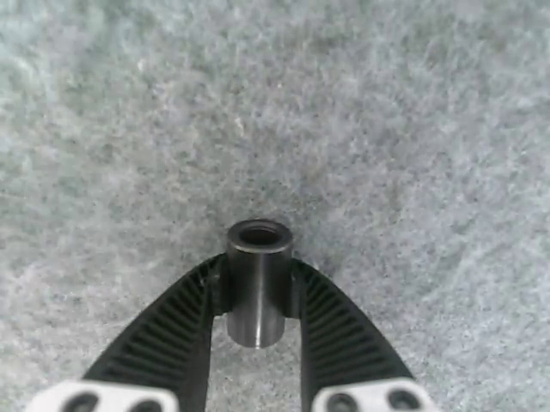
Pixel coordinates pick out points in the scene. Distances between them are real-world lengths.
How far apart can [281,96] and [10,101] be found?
0.08 meters

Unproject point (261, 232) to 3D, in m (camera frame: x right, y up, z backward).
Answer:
(-0.007, -0.008, -0.116)

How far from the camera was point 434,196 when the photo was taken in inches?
4.76

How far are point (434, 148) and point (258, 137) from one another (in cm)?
5.2

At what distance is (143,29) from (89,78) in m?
0.02

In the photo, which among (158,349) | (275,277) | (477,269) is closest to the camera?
(158,349)

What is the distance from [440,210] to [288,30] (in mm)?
71

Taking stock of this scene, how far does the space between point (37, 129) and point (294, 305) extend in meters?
0.09

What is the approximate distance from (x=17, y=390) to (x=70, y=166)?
0.309 feet

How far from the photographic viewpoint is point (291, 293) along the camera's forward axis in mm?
113

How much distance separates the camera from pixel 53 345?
0.453 feet

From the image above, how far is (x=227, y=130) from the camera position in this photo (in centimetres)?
11.3

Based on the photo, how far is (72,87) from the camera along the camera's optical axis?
0.357 feet

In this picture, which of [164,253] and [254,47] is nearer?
[254,47]

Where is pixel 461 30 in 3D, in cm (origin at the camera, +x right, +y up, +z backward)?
(4.8, 4.8, -10.5)

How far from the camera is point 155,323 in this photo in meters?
0.09

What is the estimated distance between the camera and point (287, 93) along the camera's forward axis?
0.11 meters

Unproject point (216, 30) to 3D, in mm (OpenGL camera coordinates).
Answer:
(-18, 47, -104)

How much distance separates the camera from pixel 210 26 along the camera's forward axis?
10.4cm

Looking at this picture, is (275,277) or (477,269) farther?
(477,269)

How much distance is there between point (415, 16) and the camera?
0.340 ft

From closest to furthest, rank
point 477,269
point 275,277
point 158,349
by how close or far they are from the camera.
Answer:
point 158,349, point 275,277, point 477,269
